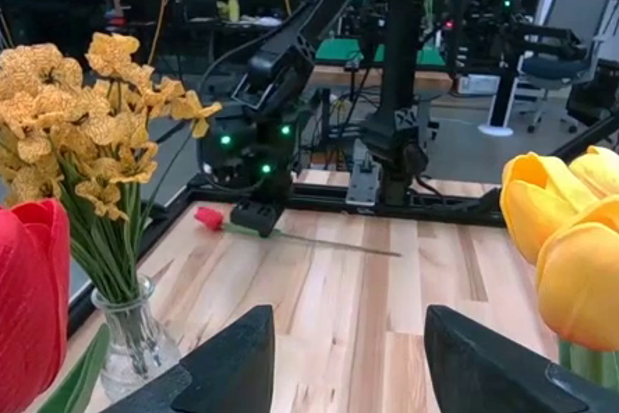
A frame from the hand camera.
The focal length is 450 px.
Suppose the green-stemmed orange tulip located at [605, 265] gets nudged to the right in the picture; would it end up more centred?

no

After a top-bottom mirror of this image, would the green-stemmed orange tulip located at [605, 265] sit in the right or left half?

right

